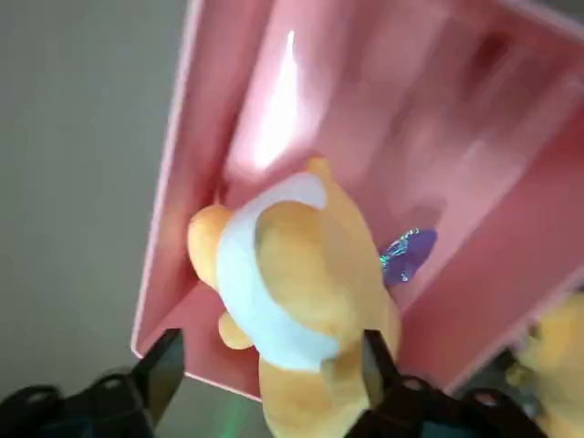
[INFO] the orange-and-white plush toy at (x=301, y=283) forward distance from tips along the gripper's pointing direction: 14mm.
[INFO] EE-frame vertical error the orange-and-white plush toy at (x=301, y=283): 21mm up.
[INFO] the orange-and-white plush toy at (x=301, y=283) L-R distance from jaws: 12mm right.
